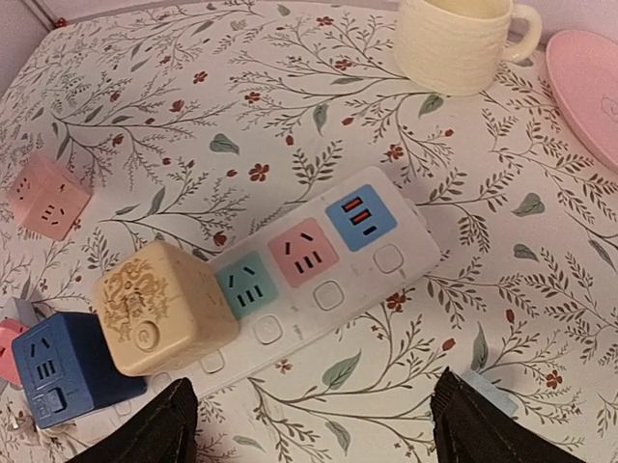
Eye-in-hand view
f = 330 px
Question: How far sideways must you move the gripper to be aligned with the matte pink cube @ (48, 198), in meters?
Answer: Roughly 0.236 m left for the matte pink cube @ (48, 198).

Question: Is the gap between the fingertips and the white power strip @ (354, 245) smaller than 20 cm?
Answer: Yes.

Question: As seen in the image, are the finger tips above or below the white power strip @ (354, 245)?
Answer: In the image, the finger tips are below the white power strip @ (354, 245).

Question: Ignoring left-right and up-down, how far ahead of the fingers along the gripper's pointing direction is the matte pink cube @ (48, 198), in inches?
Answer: Around 6.3 in forward.

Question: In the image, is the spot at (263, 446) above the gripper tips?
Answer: No.

